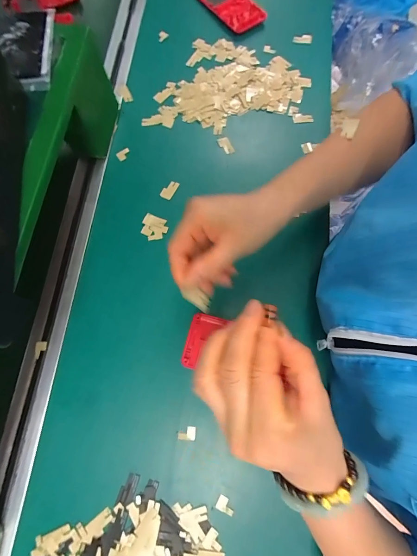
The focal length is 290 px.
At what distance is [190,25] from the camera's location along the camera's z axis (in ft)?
1.483

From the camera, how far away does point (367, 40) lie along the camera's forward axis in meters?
0.663

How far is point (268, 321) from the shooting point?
0.593ft

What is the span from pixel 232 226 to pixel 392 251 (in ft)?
0.414

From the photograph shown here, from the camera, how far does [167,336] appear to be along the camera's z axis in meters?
0.490

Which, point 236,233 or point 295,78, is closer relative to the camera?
point 236,233

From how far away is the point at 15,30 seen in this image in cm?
30.6

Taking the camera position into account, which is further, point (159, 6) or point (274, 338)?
point (159, 6)

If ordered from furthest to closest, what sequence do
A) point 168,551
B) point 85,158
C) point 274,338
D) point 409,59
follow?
point 409,59, point 85,158, point 168,551, point 274,338

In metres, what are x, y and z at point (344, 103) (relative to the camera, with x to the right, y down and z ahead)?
(0.325, -0.416, 0.685)

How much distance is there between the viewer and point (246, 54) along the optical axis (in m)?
0.441

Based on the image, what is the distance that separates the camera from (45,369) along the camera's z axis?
32.3cm

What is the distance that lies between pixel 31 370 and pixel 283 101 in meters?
0.486

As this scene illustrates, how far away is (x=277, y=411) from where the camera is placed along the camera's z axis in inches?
6.16

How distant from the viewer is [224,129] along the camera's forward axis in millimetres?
411

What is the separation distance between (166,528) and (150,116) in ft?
1.649

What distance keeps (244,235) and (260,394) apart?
0.404 ft

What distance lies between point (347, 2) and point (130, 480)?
3.287 feet

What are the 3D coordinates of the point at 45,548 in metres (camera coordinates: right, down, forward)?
(-0.158, 0.262, 0.278)

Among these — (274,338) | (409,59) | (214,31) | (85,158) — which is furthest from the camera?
(409,59)

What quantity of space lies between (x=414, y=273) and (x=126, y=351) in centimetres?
40.1

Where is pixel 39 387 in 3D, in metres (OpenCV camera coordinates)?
(-0.190, 0.123, 0.322)

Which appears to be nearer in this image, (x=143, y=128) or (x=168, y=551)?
(x=168, y=551)
